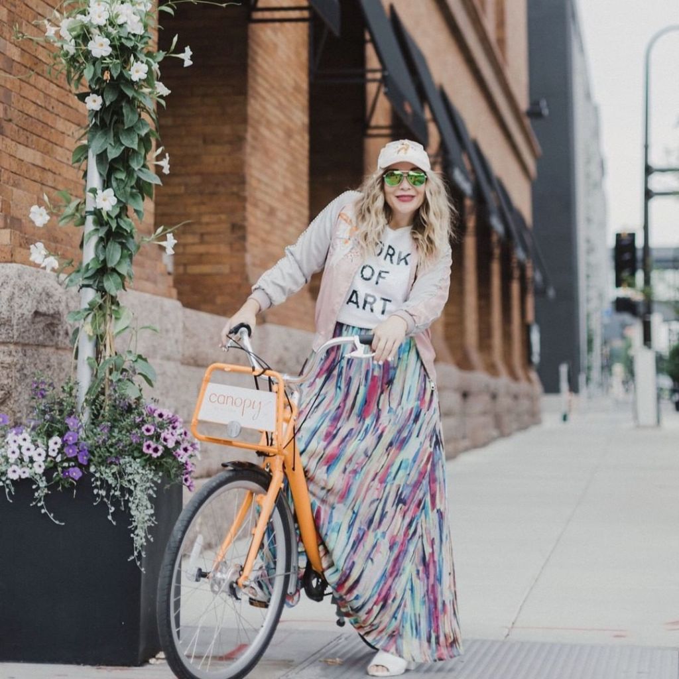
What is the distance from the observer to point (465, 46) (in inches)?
770

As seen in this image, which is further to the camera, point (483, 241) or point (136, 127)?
point (483, 241)

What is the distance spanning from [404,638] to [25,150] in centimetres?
283

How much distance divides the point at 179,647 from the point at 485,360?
19.5 m

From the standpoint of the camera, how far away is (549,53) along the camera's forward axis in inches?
2218

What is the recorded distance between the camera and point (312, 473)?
14.3 ft

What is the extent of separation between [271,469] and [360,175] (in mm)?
8960

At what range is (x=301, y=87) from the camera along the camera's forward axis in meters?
10.4

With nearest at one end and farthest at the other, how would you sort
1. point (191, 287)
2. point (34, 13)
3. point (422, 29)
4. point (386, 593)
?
point (386, 593) → point (34, 13) → point (191, 287) → point (422, 29)

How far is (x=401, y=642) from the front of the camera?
4.41 m

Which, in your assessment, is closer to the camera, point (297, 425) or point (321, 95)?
point (297, 425)

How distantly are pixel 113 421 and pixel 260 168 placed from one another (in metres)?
4.89

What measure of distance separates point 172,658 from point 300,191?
6.88 m

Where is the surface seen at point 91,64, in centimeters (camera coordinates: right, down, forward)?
(-97, -107, 466)

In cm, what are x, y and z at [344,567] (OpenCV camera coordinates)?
(2, 83, 436)

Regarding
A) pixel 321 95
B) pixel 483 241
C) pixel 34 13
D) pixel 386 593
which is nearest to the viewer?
pixel 386 593

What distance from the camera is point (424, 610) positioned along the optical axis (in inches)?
174

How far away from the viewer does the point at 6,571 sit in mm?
4426

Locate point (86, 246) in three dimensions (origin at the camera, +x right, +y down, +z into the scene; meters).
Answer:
(-1.01, -0.37, 4.80)

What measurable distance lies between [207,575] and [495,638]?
180 centimetres

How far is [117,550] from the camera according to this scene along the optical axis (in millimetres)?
4398

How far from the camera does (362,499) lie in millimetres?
4406
